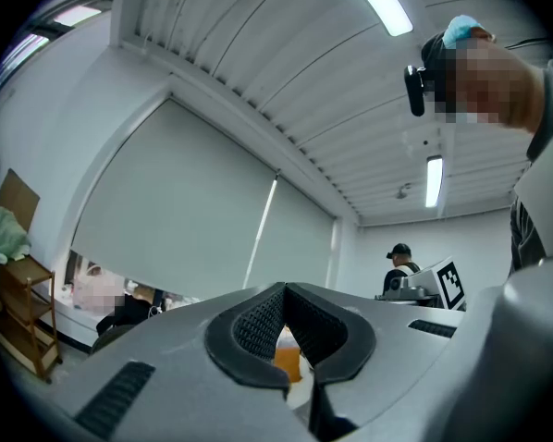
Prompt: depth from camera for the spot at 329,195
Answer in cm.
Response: 225.6 centimetres

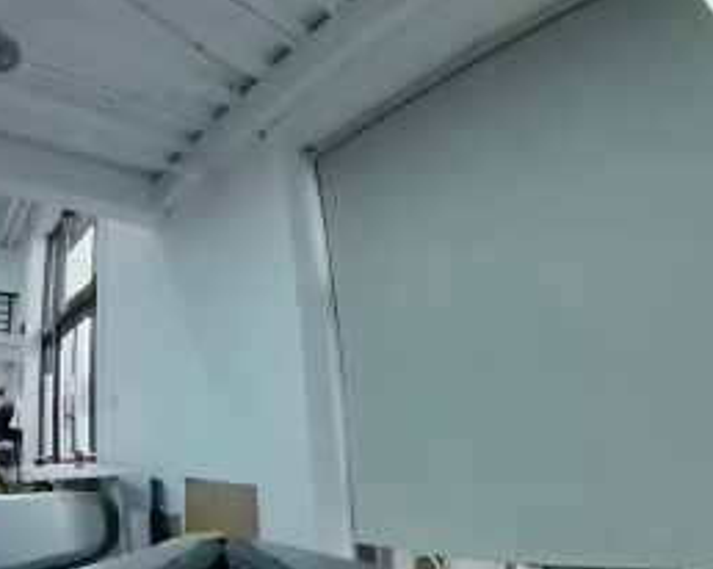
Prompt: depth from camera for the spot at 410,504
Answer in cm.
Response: 141.3 centimetres

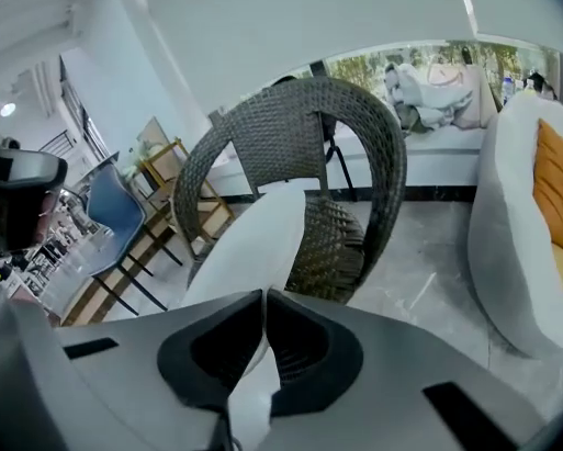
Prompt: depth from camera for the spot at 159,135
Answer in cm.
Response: 109.8 centimetres

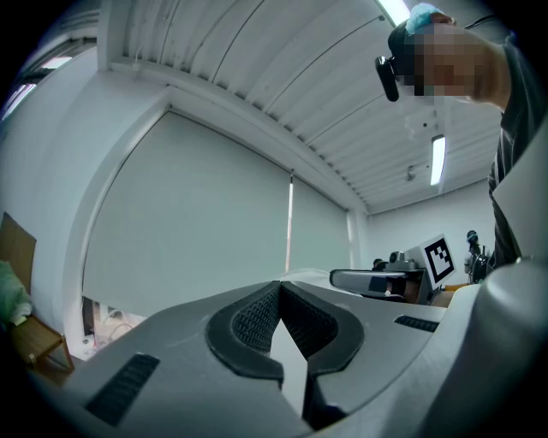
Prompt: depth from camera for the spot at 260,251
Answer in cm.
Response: 117.2 centimetres

